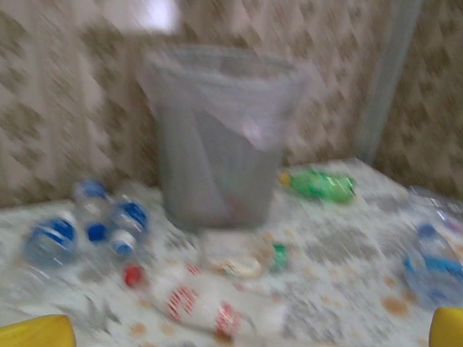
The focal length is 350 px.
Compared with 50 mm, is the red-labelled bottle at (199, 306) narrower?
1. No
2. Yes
1. No
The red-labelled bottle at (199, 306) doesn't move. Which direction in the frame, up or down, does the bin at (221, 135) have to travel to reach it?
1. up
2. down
2. down
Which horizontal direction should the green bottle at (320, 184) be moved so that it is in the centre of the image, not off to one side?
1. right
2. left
2. left
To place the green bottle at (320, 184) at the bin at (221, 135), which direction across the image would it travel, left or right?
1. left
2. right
1. left
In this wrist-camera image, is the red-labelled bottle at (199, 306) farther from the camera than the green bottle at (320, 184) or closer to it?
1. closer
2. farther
1. closer
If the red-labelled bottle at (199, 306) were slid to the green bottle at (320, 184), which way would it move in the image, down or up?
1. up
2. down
1. up
